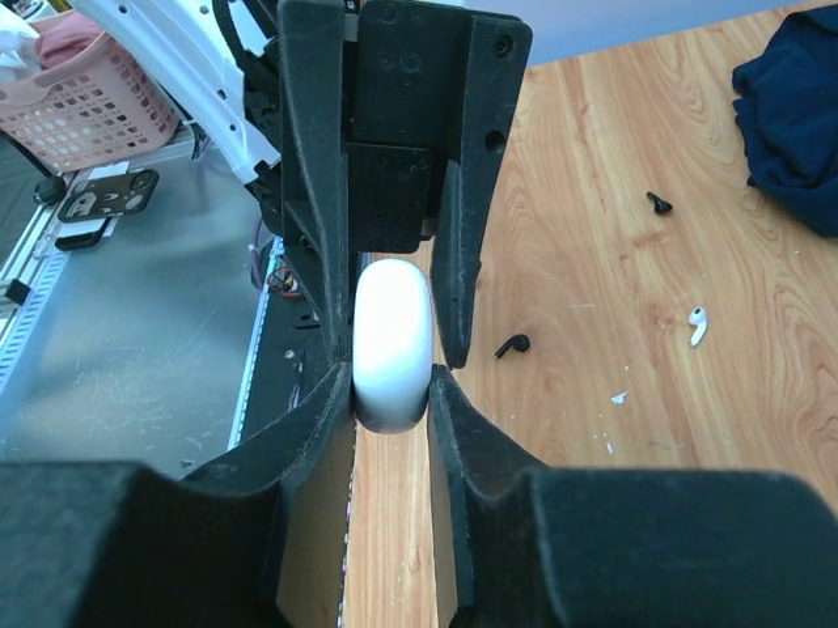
[request] Would a 4 inches advance of the TCP along its approach vector fall short of the white earbud @ <697, 319>? Yes or no?
[reply] Yes.
[request] Find the left/right offset of the white earbud @ <697, 319> relative to the tips of the gripper. Reply in plain English.
[reply] Seen from the wrist camera, the white earbud @ <697, 319> is offset from the fingertips by 9.5 inches right.
